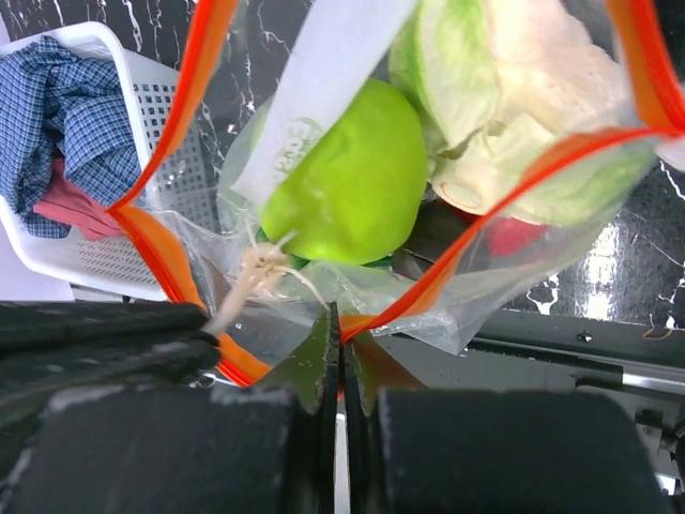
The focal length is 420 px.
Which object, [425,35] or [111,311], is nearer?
[111,311]

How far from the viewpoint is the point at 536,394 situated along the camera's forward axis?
3.3 centimetres

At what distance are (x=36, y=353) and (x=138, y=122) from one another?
1.136ft

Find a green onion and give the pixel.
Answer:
[252,273]

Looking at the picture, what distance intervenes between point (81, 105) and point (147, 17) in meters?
0.141

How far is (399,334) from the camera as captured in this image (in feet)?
1.405

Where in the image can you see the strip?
(503, 203)

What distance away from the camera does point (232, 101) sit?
17.24 inches

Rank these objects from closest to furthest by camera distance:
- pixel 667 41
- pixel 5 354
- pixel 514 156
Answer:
pixel 5 354
pixel 514 156
pixel 667 41

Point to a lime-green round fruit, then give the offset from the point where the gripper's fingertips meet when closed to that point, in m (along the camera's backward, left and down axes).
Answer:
[348,187], offset (-0.003, -0.002, -0.046)

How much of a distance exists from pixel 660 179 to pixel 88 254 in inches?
24.99

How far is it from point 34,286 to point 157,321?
0.800 meters

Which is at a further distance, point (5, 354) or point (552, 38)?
point (552, 38)

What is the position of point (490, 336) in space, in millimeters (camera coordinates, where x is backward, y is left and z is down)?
(-389, -134, 70)

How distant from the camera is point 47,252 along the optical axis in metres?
0.585

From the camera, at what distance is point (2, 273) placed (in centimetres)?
67.1

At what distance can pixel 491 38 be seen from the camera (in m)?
0.170

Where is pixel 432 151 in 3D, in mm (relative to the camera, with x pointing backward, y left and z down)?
(-202, -41, -53)

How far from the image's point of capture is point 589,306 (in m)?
0.326

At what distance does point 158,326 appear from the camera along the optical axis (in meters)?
0.090
